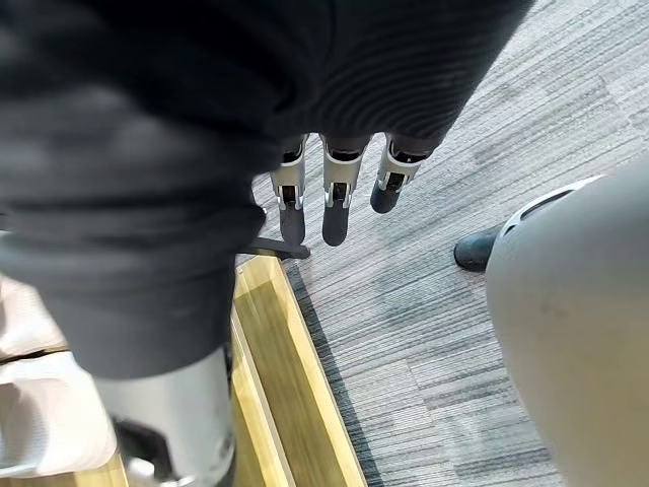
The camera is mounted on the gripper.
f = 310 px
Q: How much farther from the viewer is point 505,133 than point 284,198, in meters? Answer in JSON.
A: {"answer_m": 0.330}
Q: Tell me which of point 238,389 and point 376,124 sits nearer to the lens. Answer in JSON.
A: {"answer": "point 376,124"}
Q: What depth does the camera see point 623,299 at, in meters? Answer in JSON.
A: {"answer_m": 0.104}
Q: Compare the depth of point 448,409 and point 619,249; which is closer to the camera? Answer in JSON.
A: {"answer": "point 619,249"}
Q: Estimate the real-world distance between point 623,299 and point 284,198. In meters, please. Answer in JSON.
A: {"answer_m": 0.139}
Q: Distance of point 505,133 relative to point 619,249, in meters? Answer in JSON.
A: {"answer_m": 0.463}
